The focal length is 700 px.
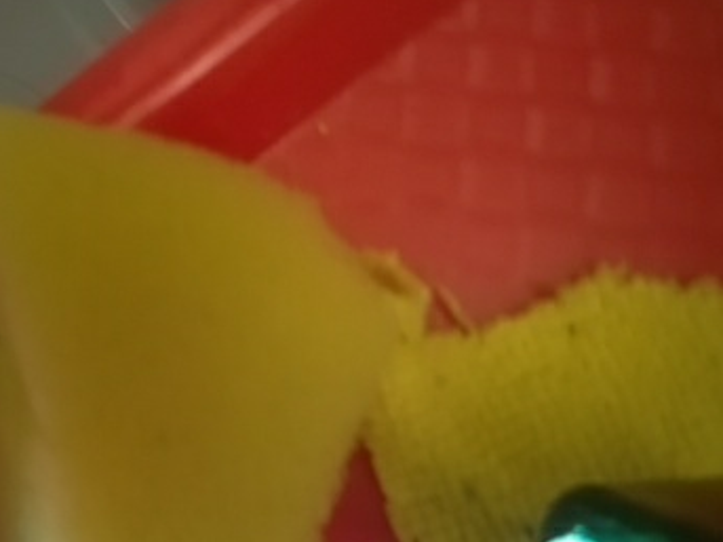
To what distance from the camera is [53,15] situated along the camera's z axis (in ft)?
0.511

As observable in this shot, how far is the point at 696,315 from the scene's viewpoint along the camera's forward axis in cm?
9.0

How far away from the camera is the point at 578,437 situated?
85mm

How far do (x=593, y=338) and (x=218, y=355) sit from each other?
5.0 centimetres

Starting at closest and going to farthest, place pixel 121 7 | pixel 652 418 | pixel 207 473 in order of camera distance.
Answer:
pixel 207 473, pixel 652 418, pixel 121 7

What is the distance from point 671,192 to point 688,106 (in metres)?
0.012

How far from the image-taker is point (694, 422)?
0.283 ft

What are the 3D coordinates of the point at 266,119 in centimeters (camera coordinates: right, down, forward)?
(-1.2, -1.9, 8.8)

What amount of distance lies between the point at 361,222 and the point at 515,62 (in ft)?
0.097

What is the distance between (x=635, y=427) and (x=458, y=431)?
0.021 m

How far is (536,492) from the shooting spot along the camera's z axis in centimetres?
8.3

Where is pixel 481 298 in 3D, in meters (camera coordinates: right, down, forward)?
(0.015, 0.003, 0.090)

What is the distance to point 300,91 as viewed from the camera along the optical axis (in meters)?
0.090

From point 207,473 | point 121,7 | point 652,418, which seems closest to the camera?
point 207,473

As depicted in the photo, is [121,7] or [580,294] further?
[121,7]

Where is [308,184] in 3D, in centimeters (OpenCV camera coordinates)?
(-0.7, -1.1, 9.2)

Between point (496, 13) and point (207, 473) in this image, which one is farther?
point (496, 13)

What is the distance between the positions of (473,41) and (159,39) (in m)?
0.041

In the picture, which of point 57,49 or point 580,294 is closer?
point 580,294

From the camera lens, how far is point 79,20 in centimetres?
15.5

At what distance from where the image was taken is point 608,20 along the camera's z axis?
98mm

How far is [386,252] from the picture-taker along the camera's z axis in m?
0.090
